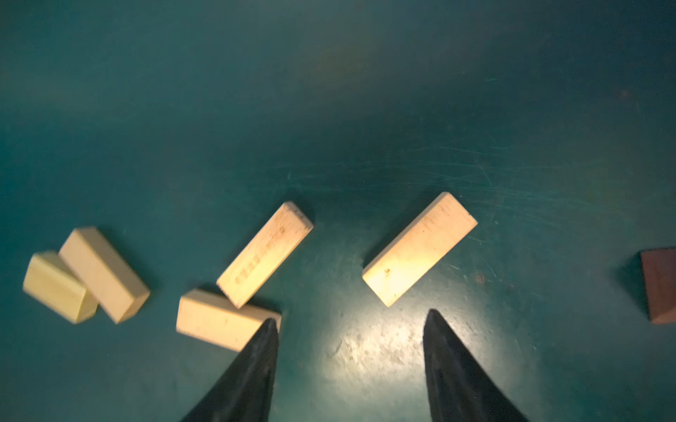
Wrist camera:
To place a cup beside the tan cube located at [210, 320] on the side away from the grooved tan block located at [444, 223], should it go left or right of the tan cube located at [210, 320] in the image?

left

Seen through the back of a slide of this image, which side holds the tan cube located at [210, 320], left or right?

right

